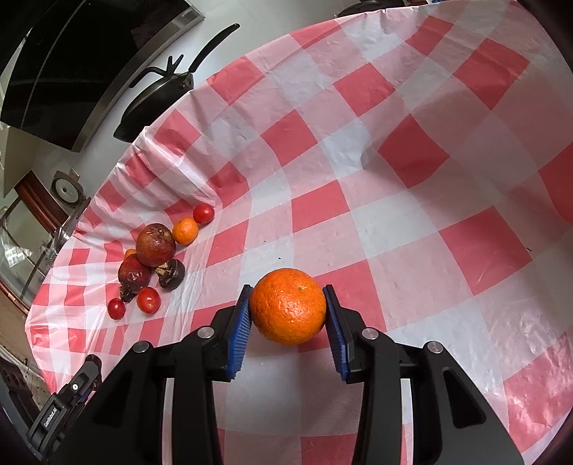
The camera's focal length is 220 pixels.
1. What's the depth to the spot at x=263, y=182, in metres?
0.287 metres
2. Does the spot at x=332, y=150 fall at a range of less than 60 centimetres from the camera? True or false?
True
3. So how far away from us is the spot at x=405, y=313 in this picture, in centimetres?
10.9 centimetres
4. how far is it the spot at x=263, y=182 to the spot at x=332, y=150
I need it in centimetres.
10.2 centimetres
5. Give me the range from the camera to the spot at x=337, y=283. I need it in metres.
0.147 metres
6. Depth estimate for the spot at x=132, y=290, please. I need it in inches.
10.6 inches
